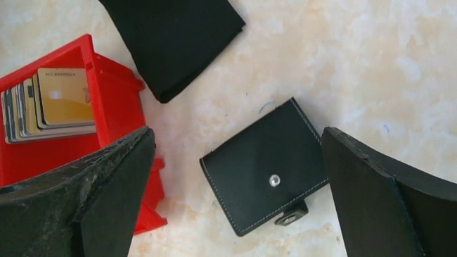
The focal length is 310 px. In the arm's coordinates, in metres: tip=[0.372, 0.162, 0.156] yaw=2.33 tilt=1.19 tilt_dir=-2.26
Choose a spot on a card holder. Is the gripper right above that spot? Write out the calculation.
Card holder: pixel (266, 165)
Where the gripper would land: (282, 155)
Gap right in the image ≈ -0.013 m
Gap up in the image ≈ -0.008 m
Image right, in the arm's axes = (cos(yaw), sin(yaw)) = (cos(2.33), sin(2.33)) = (-0.688, 0.725)
Image up, in the arm's axes = (-sin(yaw), cos(yaw)) = (-0.725, -0.688)
Move = gap right * image right + gap up * image up = -0.013 * (-0.688, 0.725) + (-0.008) * (-0.725, -0.688) = (0.015, -0.004) m
New position = tip + move = (0.372, 0.162) + (0.015, -0.004) = (0.387, 0.158) m
Length of the move = sqrt(0.015^2 + (-0.004)^2) = 0.016 m
Lined up (within 0.02 m)? 0.016 < 0.02, so yes
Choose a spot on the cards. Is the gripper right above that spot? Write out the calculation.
Cards: pixel (50, 103)
Where the gripper would land: (282, 155)
Gap right in the image ≈ -0.198 m
Gap up in the image ≈ 0.044 m
Image right, in the arm's axes = (cos(yaw), sin(yaw)) = (cos(2.33), sin(2.33)) = (-0.688, 0.725)
Image up, in the arm's axes = (-sin(yaw), cos(yaw)) = (-0.725, -0.688)
Move = gap right * image right + gap up * image up = -0.198 * (-0.688, 0.725) + 0.044 * (-0.725, -0.688) = (0.104, -0.174) m
New position = tip + move = (0.372, 0.162) + (0.104, -0.174) = (0.476, -0.012) m
Length of the move = sqrt(0.104^2 + (-0.174)^2) = 0.203 m
Lined up (within 0.02 m)? 0.203 >= 0.02, so no
